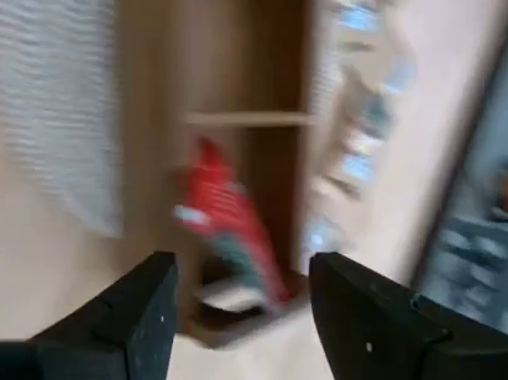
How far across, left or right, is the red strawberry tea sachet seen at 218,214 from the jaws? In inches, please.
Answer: 0.2 inches to the left
